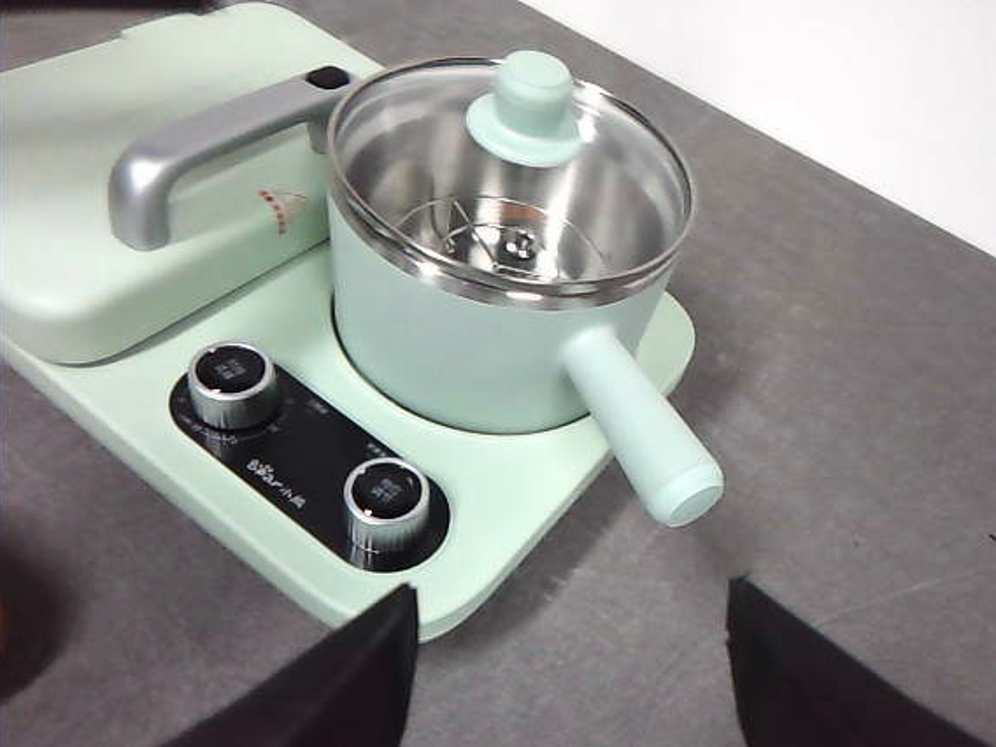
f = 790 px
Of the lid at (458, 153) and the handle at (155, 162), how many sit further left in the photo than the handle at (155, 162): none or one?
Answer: None.
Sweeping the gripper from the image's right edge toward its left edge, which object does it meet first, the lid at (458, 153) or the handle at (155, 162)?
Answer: The lid.
